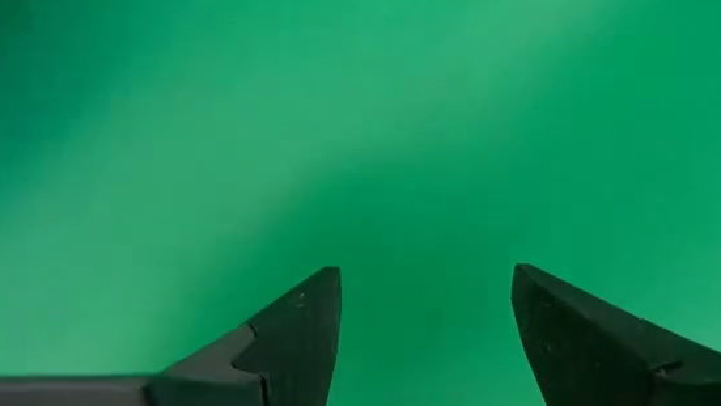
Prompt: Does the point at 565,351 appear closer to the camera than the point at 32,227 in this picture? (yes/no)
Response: Yes.

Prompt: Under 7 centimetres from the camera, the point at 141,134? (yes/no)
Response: No.

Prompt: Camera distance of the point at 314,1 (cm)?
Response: 13.1 centimetres.

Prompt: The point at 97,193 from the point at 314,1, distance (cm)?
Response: 8.5 centimetres.

